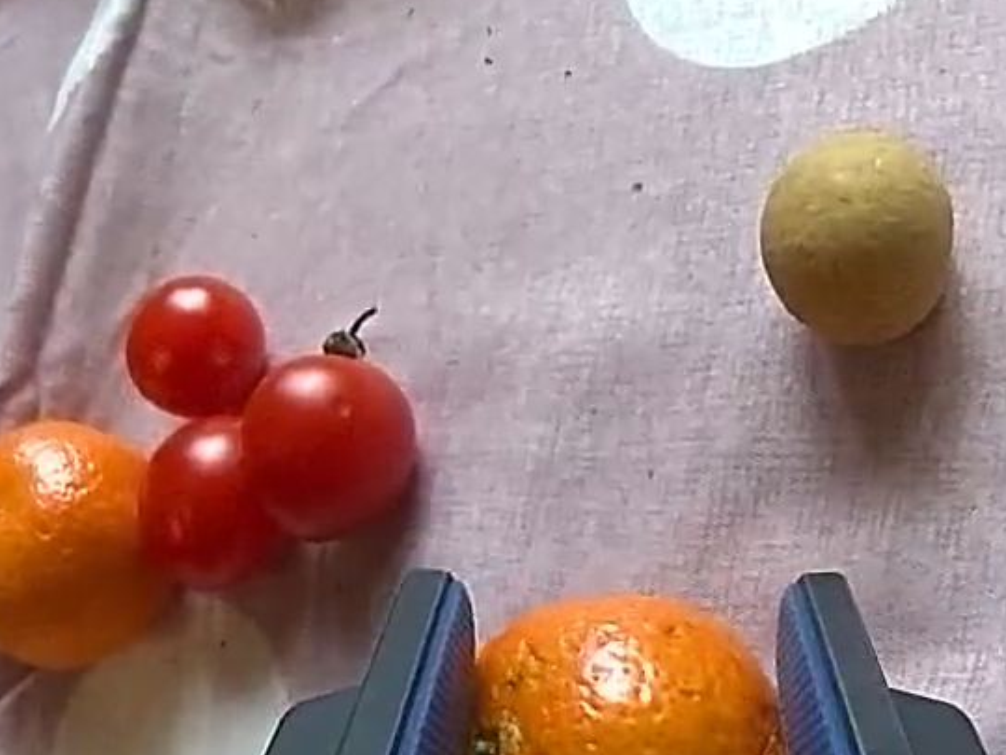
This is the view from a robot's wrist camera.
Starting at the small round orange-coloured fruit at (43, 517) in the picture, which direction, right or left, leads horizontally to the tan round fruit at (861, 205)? right
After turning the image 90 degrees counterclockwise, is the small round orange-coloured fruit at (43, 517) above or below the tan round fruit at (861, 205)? below
